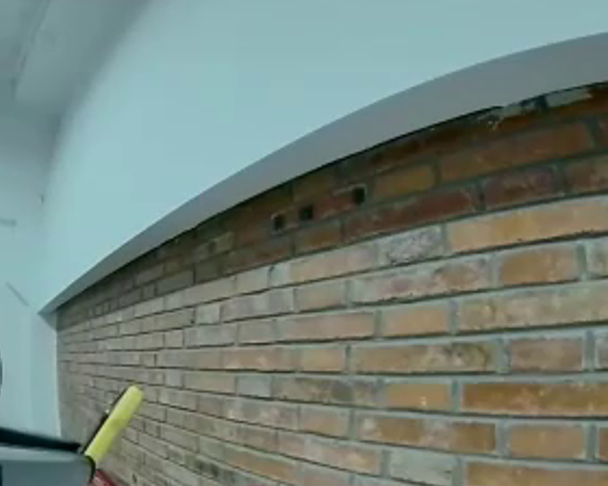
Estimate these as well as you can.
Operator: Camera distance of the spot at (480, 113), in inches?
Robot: 18.6 in
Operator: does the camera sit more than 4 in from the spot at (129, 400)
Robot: yes
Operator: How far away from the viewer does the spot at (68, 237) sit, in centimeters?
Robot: 141.2 cm
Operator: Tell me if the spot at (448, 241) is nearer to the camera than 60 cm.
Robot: yes
